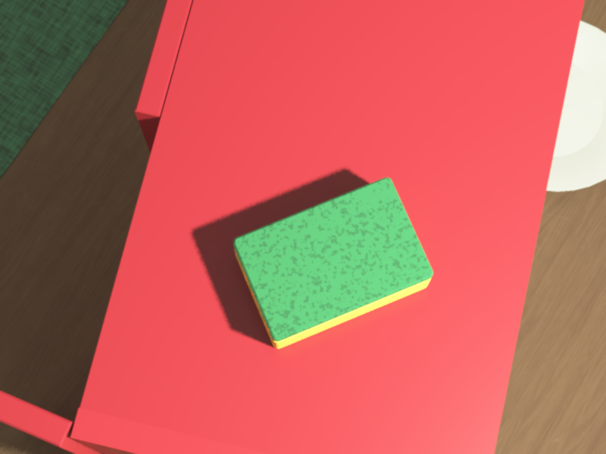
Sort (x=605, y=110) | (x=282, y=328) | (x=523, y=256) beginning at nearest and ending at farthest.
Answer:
1. (x=282, y=328)
2. (x=523, y=256)
3. (x=605, y=110)

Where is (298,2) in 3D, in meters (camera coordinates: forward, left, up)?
(0.712, 0.003, 0.124)

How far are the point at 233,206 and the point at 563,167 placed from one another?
28.88 inches

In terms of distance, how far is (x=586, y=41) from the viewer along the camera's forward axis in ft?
4.516

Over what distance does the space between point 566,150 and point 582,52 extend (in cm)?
11.0

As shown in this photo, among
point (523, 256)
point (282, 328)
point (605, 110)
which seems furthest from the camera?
point (605, 110)

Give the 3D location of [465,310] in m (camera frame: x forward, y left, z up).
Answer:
(0.671, -0.085, -0.044)

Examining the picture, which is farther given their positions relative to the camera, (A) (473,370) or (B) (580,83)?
(B) (580,83)

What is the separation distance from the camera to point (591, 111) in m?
1.368

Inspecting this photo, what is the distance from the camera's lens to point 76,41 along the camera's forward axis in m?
2.154

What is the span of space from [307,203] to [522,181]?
116 millimetres

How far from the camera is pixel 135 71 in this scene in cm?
138.0

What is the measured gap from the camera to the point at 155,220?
2.235 ft

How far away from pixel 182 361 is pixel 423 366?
0.124 metres

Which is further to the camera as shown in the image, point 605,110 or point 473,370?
point 605,110

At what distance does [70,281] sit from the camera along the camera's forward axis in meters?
1.324

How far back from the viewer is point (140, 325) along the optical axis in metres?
0.668

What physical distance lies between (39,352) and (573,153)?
59.3cm

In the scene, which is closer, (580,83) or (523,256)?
(523,256)

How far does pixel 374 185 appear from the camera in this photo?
65.5 centimetres

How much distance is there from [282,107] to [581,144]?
2.392ft

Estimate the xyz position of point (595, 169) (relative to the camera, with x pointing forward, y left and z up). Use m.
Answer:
(1.342, -0.305, 0.061)

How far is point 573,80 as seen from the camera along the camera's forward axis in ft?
4.515
